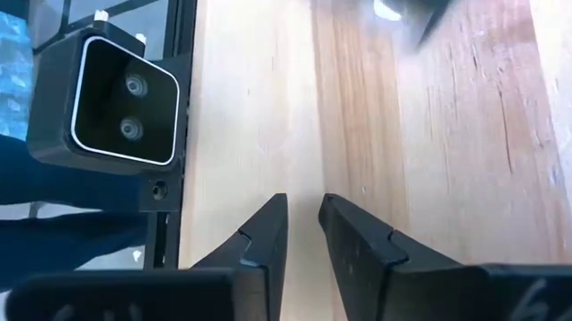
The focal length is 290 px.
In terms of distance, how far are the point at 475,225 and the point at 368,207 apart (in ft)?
0.11

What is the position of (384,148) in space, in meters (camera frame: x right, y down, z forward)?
(0.035, -0.004, 0.104)

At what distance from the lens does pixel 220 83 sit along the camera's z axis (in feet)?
0.43

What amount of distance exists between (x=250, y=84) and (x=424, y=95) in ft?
0.23

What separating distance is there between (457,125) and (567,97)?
0.03 meters

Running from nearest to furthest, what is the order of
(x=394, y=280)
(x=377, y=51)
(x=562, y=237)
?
(x=394, y=280) → (x=562, y=237) → (x=377, y=51)

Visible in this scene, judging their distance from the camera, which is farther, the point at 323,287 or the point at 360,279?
the point at 323,287

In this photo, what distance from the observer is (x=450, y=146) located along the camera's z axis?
0.320 ft

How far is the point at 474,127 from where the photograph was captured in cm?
9.6

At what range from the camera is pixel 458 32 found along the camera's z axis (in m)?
0.10

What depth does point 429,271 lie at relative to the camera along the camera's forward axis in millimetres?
48

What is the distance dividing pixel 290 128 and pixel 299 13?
0.164 ft

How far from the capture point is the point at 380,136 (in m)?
0.10

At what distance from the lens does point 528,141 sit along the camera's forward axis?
0.09 m

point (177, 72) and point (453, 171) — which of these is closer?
point (453, 171)

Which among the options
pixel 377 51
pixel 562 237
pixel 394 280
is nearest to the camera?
pixel 394 280

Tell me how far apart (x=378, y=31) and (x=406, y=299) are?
0.10 m

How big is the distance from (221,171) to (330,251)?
0.184 ft

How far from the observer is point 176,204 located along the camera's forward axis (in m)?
0.13

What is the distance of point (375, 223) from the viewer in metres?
0.08

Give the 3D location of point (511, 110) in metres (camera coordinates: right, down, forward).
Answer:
(0.072, -0.016, 0.093)

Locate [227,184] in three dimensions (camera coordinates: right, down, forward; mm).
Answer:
(-24, 10, 123)
